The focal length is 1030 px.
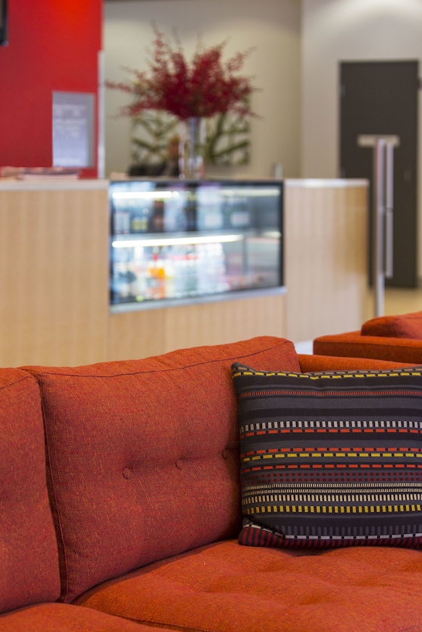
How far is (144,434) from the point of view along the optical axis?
7.63ft

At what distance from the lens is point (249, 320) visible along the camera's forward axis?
6459mm

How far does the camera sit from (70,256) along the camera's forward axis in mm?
5294

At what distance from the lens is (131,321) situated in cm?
568

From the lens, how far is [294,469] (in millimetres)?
2486

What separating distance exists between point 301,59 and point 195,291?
20.8ft

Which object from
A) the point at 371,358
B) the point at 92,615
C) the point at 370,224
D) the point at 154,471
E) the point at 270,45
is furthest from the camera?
the point at 270,45

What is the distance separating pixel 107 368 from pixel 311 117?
963cm

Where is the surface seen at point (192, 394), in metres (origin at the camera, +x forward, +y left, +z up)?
(2.49, 0.04, -0.19)

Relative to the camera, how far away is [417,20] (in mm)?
10887

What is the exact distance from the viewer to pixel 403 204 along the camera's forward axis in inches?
443

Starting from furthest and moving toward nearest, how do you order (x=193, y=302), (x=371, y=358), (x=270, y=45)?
(x=270, y=45) → (x=193, y=302) → (x=371, y=358)

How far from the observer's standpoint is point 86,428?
221 cm

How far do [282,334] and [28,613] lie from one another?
191 inches

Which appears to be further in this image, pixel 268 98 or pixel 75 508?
pixel 268 98

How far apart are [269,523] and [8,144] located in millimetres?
4615

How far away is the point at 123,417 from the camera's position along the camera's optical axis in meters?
2.29

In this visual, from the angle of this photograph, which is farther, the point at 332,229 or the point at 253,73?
the point at 253,73

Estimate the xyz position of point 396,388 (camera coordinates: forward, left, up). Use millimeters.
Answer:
(2631, -474, -184)

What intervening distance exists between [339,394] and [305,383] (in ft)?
0.30

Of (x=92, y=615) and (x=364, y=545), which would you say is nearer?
(x=92, y=615)

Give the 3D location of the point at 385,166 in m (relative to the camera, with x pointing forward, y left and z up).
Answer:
(7.20, -1.21, 1.04)

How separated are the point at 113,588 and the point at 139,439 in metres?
0.34
